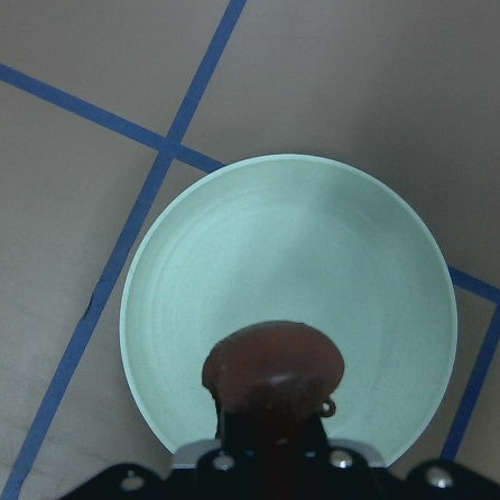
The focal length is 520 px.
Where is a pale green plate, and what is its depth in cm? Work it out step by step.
Position in the image: (292, 237)
Endpoints: (124, 296), (455, 315)
Apparent span = √((455 - 124)² + (315 - 296)²) = 332 px
True span ≈ 19.6 cm
Depth = focal length · true span / apparent span = 520 · 19.6 / 332 = 30.7 cm
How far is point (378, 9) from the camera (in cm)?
34.3
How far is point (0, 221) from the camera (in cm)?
31.4
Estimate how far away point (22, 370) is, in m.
0.310
